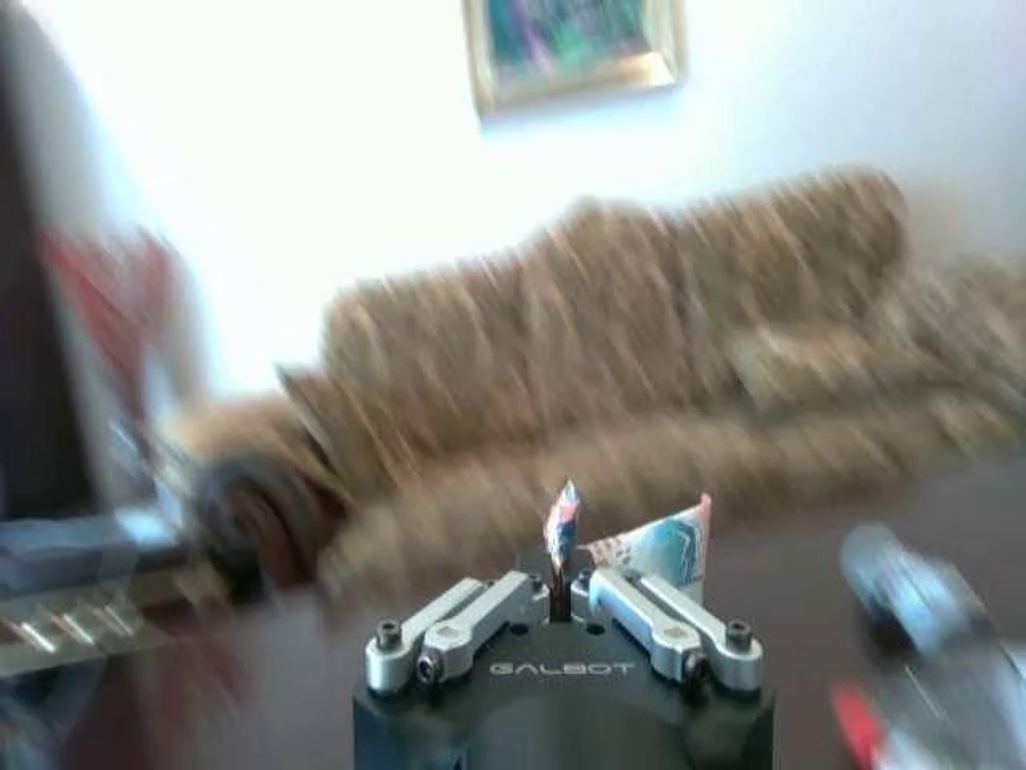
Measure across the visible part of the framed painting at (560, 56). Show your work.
Physical span ≈ 82.0 cm
Edge pixels: (470, 56), (682, 56)
Apparent span = 682 - 470 = 212 px
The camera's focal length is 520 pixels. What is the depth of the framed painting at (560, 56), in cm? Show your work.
Depth = focal length × physical span / apparent span = 520 × 82.0 / 212 = 201.1 cm
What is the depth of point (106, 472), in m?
2.215
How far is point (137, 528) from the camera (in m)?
1.406
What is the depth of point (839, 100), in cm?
200.0
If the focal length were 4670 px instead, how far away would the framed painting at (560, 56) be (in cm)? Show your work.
Depth = focal length × physical span / apparent span = 4670 × 82.0 / 212 = 1806.3 cm
